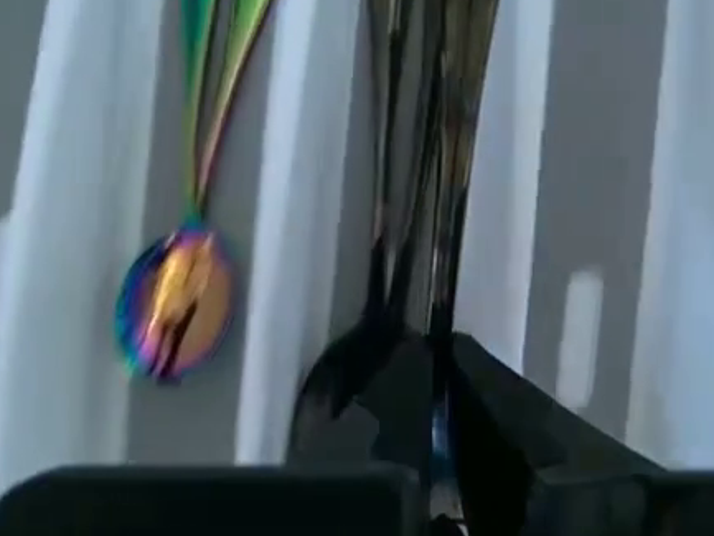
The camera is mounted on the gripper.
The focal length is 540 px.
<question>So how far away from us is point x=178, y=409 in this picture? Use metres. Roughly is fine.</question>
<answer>Depth: 0.17 m.</answer>
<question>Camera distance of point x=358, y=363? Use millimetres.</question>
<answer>Close to 154 mm.</answer>
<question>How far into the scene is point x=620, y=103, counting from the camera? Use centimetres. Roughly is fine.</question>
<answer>I'd say 16 cm.</answer>
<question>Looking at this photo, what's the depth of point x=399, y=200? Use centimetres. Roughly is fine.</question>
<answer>It's about 16 cm away.</answer>
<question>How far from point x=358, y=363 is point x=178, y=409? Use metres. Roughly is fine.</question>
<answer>0.06 m</answer>
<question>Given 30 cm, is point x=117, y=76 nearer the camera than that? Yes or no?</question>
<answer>yes</answer>
